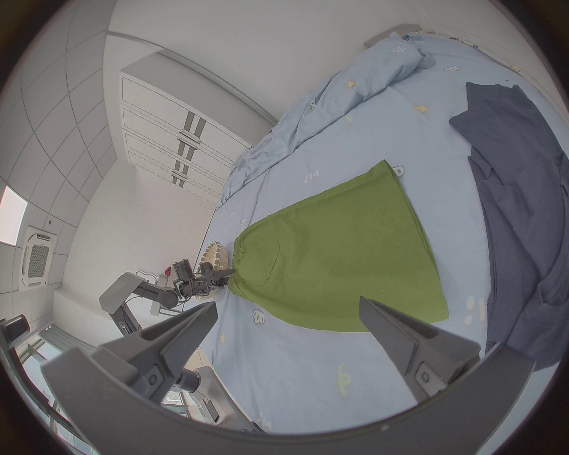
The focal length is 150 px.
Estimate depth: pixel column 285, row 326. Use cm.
28.3

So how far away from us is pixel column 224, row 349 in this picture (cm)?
40.2

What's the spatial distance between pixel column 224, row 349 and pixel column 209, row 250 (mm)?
468

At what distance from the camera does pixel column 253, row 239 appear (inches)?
19.4

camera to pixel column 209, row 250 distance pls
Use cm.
72.6

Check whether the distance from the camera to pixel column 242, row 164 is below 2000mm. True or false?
true

